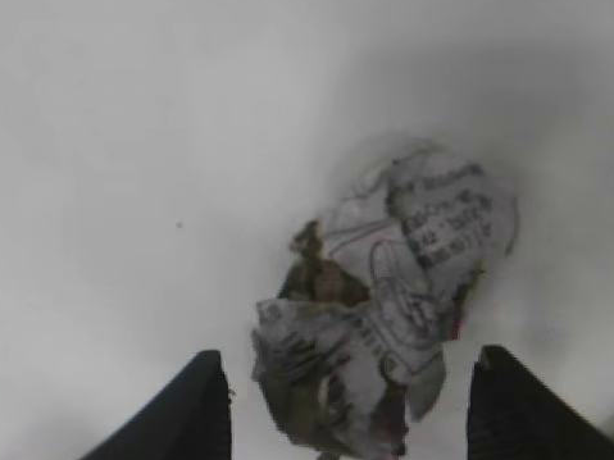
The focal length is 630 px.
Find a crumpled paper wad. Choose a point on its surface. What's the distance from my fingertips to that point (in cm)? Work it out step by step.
Where the fingertips would meet: at (346, 366), depth ≈ 12.1 cm
Crumpled paper wad: at (376, 317), depth ≈ 11.0 cm
Ahead = object depth - fingertip depth = 11.0 - 12.1 = -1.1 cm
Right of the fingertips ≈ 0.5 cm
Down from the fingertips ≈ -1.1 cm
Total distance = sqrt(ahead^2 + right^2 + down^2) = sqrt((-1.1)^2 + 0.5^2 + (-1.1)^2) = 1.6 cm
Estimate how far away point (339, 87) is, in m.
0.113
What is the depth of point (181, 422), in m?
0.090
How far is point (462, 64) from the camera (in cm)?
10.9
